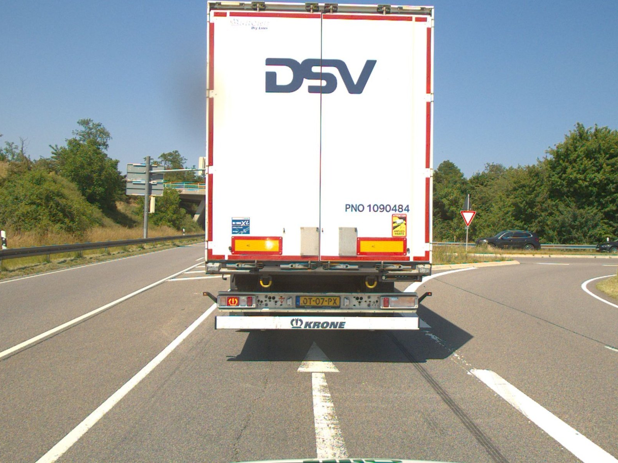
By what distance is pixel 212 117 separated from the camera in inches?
273

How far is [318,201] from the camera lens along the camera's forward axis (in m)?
7.26

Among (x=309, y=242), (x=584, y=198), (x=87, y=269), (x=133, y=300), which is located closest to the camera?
(x=309, y=242)

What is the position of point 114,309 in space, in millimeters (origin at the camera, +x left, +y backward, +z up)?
(3590, -11578, -1370)

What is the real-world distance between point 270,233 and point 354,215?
1007 mm

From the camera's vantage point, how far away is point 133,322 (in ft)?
33.2

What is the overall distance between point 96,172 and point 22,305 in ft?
218

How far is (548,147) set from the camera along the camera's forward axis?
53.2 metres

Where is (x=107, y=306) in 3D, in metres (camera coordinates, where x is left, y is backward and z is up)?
(3.92, -12.20, -1.38)

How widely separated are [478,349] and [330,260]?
2.61 meters

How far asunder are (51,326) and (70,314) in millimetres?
1404

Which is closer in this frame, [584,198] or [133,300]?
[133,300]

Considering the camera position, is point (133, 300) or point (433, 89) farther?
point (133, 300)

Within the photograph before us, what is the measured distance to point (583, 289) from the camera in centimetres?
1842

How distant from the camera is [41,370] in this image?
678 centimetres

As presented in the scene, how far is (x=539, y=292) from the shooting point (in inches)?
656

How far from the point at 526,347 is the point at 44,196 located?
103ft

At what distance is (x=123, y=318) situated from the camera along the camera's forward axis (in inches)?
417

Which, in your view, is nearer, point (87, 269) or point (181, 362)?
point (181, 362)

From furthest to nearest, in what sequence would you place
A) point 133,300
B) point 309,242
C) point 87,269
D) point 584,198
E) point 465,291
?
point 584,198, point 87,269, point 465,291, point 133,300, point 309,242

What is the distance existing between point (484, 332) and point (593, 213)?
4589cm

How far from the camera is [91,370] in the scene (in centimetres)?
674

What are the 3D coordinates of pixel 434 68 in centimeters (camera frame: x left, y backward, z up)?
(-144, -710, 178)
